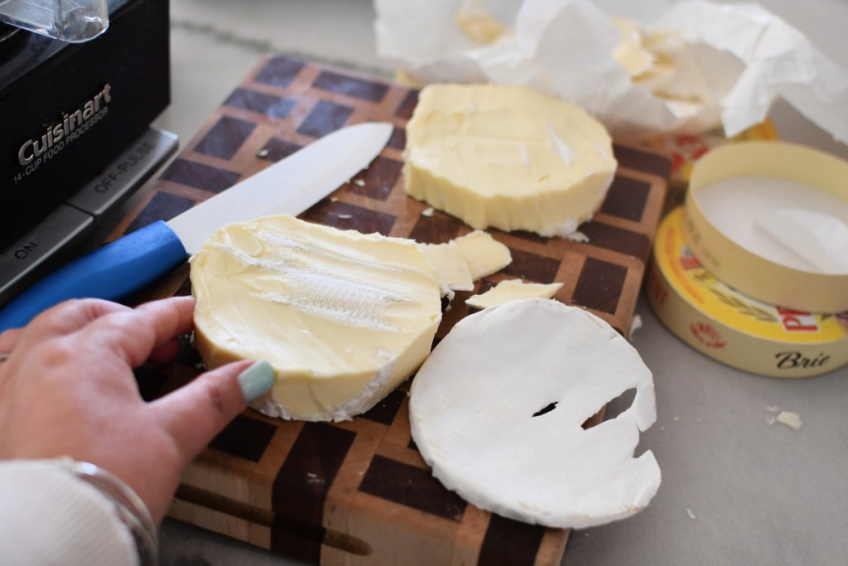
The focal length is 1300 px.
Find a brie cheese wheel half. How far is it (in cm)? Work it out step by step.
Position in the image: (315, 312)
Endpoints: (192, 283), (431, 340)
Size in the image = √((431 − 192)² + (340 − 283)²) = 246 px
Physical size ≈ 11.3 cm
Distance = focal length × physical size ÷ size in the image = 1300 × 11.3 ÷ 246 = 59.7 cm
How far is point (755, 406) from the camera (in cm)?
69.4
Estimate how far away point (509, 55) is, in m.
0.787
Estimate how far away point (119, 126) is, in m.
0.686
